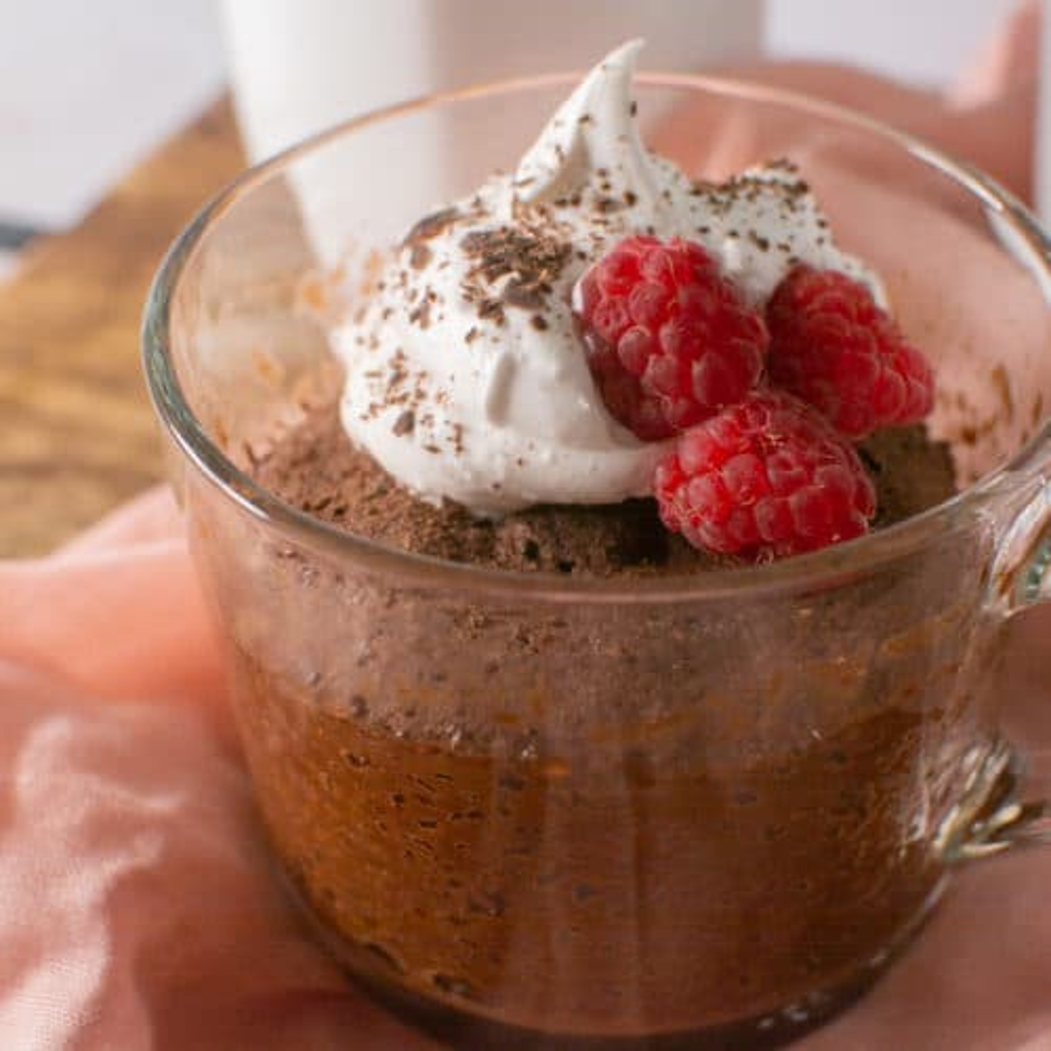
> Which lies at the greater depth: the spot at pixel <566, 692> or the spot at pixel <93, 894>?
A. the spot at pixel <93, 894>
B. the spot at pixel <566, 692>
A. the spot at pixel <93, 894>
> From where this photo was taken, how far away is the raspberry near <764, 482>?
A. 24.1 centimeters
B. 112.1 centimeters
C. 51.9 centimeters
A. 24.1 centimeters
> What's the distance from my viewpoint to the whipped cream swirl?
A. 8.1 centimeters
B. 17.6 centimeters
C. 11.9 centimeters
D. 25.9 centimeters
D. 25.9 centimeters
